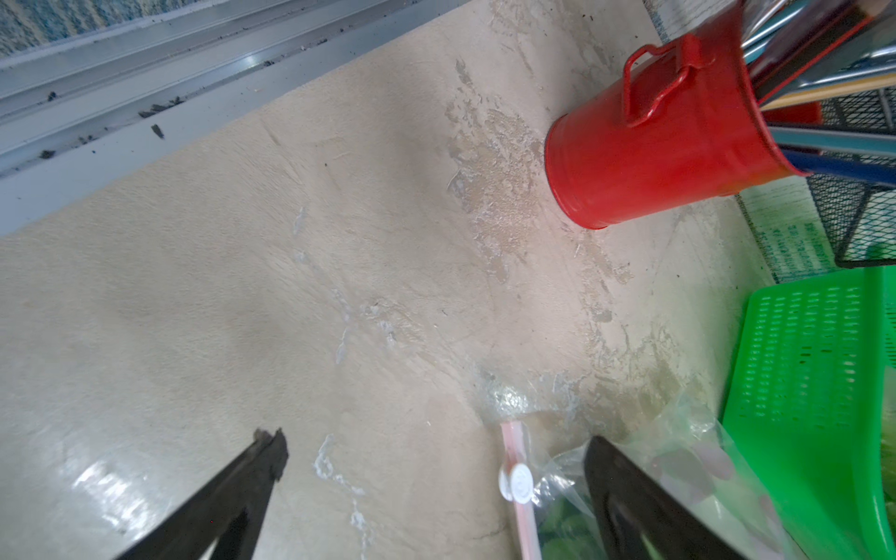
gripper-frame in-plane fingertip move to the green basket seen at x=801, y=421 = right 29.4 cm, down 12.5 cm
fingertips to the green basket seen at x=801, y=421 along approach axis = 11.1 cm
